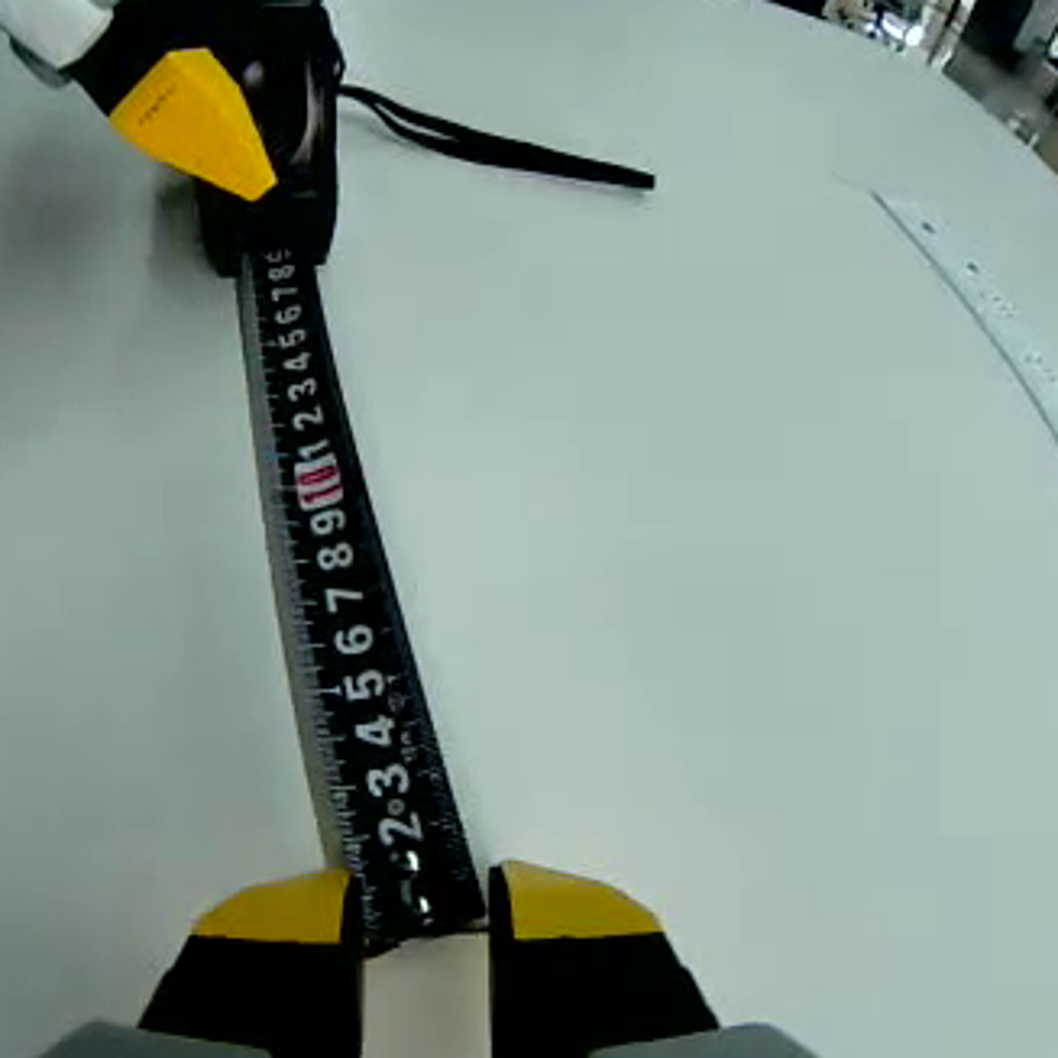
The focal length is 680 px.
<question>how wide the tape measure @ (373, 758) is? In cm, please.</question>
<answer>About 2.5 centimeters.</answer>
<question>What depth would a depth sensor at the camera report for the tape measure @ (373, 758)? In cm, please.</question>
<answer>About 12.4 centimeters.</answer>
